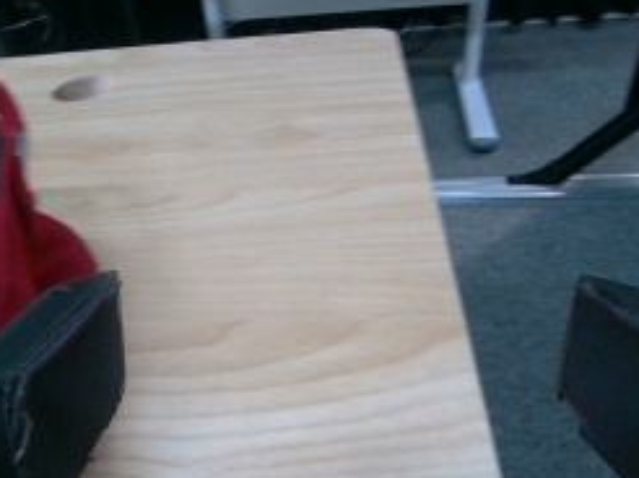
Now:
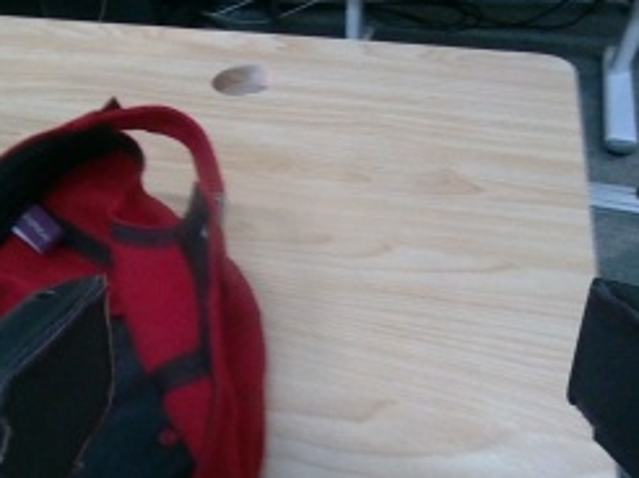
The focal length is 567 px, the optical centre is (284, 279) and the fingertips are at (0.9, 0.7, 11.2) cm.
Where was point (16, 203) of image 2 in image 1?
out of view
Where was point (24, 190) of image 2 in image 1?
out of view
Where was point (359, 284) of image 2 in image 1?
[205, 229]
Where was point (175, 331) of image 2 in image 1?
out of view
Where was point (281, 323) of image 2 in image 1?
[127, 276]
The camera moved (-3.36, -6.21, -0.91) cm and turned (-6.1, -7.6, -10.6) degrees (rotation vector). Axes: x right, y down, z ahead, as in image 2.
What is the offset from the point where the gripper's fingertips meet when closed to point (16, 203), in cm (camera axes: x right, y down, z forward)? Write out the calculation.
Match in image 1: out of view, so can't triangulate
Depth by eye ≈ 28.1 cm
Right of the camera = (x − centre x) × depth / focal length = (16 − 284) × 28.1 / 567 = -13.3 cm
Down from the camera = (y − centre y) × depth / focal length = (203 − 279) × 28.1 / 567 = -3.8 cm
Offset = (right, down, depth) − fingertips = (-13.3, -3.8, 28.1) − (0.9, 0.7, 11.2) = (-14.2, -4.5, 16.9) cm
Would closing now pinch that exact spot? no
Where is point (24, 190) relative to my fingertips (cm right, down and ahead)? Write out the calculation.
Match in image 1: out of view, so can't triangulate
Depth by eye ≈ 28.0 cm
Right of the camera = (x − centre x) × depth / focal length = (24 − 284) × 28.0 / 567 = -12.8 cm
Down from the camera = (y − centre y) × depth / focal length = (190 − 279) × 28.0 / 567 = -4.4 cm
Offset = (right, down, depth) − fingertips = (-12.8, -4.4, 28.0) − (0.9, 0.7, 11.2) = (-13.7, -5.1, 16.8) cm
Would closing now pinch that exact spot? no
